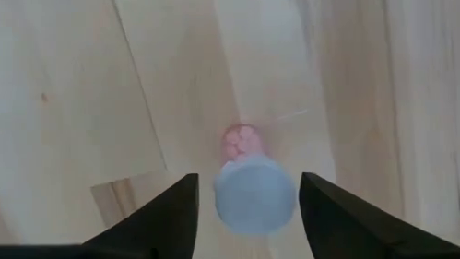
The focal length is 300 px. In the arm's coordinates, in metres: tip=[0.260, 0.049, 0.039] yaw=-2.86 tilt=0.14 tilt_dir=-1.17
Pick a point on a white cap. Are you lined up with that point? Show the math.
White cap: pixel (255, 194)
Spot straight below the gripper: (252, 185)
Gap right in the image ≈ 0.000 m
Gap up in the image ≈ 0.001 m
Image right, in the arm's axes = (cos(yaw), sin(yaw)) = (cos(-2.86), sin(-2.86)) = (-0.961, -0.278)
Image up, in the arm's axes = (-sin(yaw), cos(yaw)) = (0.278, -0.961)
Move = gap right * image right + gap up * image up = 0.000 * (-0.961, -0.278) + 0.001 * (0.278, -0.961) = (0.000, -0.001) m
Goal = tip + move = (0.260, 0.049) + (0.000, -0.001) = (0.260, 0.048) m
Distance to move = sqrt(0.000^2 + (-0.001)^2) = 0.001 m
Lined up (within 0.02 m)? 0.001 < 0.02, so yes
